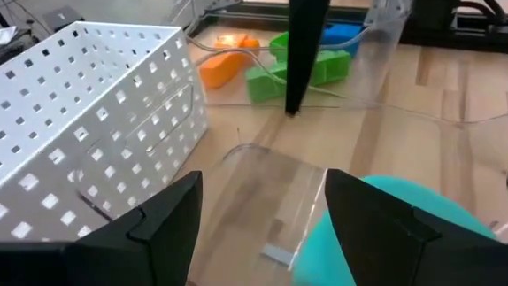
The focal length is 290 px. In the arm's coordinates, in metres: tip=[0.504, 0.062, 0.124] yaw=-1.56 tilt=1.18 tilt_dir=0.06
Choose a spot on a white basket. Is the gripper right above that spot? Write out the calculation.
White basket: pixel (80, 125)
Going straight down, the gripper lands: below the picture
Error right in the picture ≈ -0.117 m
Error up in the picture ≈ 0.072 m
Picture right, in the arm's axes = (cos(yaw), sin(yaw)) = (cos(-1.56), sin(-1.56)) = (0.011, -1.000)
Picture up, in the arm's axes = (-sin(yaw), cos(yaw)) = (1.000, 0.011)
Move = error right · picture right + error up · picture up = -0.117 · (0.011, -1.000) + 0.072 · (1.000, 0.011) = (0.071, 0.118) m
Target = tip + move = (0.504, 0.062) + (0.071, 0.118) = (0.575, 0.180) m
Distance to move = √(0.071² + 0.118²) = 0.138 m
Lined up (within 0.02 m)? 0.138 ≥ 0.02, so no
